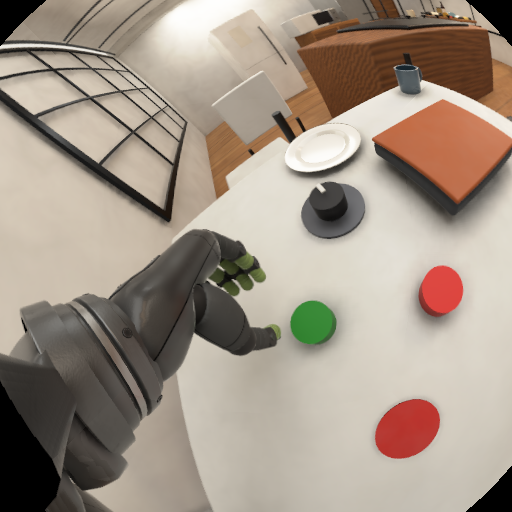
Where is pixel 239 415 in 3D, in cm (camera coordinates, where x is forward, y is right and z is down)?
(23.4, -2.5, 24.2)

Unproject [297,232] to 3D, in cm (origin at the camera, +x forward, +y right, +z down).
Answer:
(32.6, 6.9, -3.9)

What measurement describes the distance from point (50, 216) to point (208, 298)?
2.643ft

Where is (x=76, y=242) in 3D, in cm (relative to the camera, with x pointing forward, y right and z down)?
(51.1, -64.6, -4.9)

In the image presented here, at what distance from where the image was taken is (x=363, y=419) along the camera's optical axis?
0.15 m

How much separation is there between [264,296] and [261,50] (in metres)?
3.29

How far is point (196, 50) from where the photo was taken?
7.407 feet

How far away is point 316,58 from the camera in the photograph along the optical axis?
0.95m

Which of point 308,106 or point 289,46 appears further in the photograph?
point 289,46

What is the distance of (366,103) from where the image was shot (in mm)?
368

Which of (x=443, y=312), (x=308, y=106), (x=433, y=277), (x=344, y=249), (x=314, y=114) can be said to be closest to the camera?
(x=443, y=312)

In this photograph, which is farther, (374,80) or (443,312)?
(374,80)

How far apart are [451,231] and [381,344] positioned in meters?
0.18

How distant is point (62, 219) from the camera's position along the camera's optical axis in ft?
1.57

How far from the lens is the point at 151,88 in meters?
2.47

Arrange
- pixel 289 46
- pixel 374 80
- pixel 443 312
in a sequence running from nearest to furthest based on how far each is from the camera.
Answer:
pixel 443 312 → pixel 374 80 → pixel 289 46

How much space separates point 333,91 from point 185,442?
7.643ft

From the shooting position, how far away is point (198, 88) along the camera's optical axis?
2.94 m

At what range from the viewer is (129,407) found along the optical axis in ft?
0.14

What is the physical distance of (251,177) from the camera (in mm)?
480

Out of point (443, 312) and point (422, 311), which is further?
point (422, 311)

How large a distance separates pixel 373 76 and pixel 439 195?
1.19m

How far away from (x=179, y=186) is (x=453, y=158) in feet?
5.45
